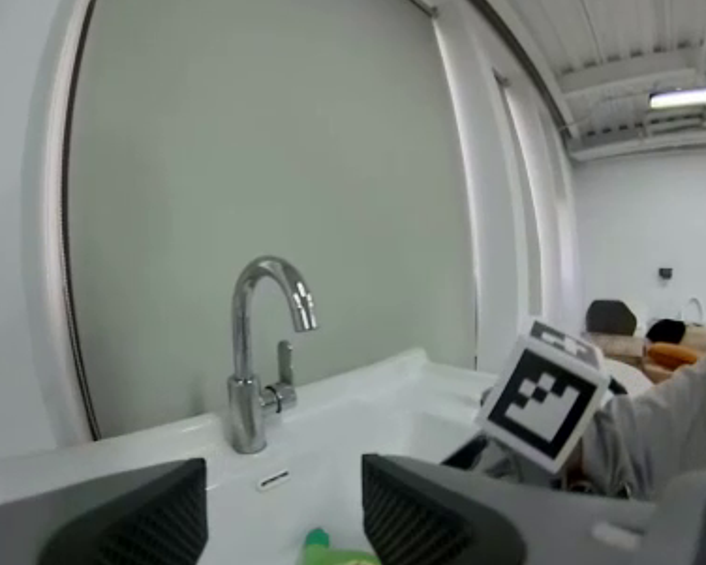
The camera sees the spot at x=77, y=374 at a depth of 12 inches.
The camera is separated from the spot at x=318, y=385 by 19 inches.
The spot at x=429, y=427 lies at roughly 19 inches from the camera.
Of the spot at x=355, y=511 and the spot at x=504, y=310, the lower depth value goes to the spot at x=355, y=511.
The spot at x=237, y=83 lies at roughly 22 inches from the camera.
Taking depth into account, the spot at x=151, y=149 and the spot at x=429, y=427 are 28 inches apart.
